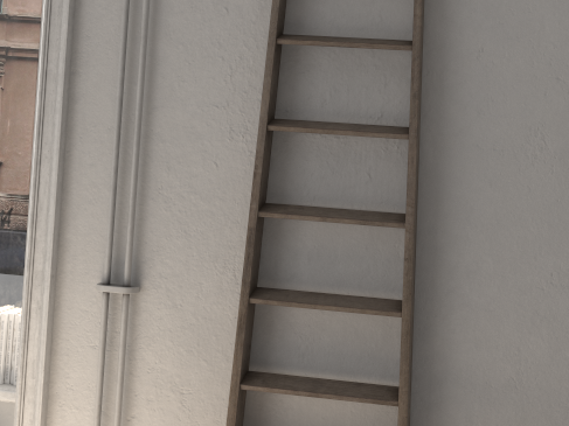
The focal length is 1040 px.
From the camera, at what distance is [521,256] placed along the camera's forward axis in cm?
300

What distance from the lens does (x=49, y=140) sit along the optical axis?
3.29 meters

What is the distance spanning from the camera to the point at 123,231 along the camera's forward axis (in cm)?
326

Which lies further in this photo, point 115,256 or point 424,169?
point 115,256

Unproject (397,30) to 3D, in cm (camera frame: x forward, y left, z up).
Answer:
(305, -34, 54)

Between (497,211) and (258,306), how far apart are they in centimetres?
77

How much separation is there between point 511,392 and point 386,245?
0.56 m

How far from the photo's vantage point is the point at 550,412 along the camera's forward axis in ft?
9.84

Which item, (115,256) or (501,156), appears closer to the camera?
(501,156)

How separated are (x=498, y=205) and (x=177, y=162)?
986mm

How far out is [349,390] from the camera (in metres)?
3.05

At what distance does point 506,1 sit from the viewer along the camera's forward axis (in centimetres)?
298

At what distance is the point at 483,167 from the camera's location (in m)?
3.01

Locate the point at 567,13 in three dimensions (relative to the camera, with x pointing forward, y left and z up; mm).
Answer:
(2943, -818, 578)

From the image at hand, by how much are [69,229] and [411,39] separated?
4.00 ft

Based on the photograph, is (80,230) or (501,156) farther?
(80,230)

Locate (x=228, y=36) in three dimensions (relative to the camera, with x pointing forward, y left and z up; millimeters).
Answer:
(3161, 171, 540)

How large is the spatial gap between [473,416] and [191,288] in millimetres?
933

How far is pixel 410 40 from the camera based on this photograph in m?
3.04

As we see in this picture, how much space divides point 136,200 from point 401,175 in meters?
0.82

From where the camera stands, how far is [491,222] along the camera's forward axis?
301cm
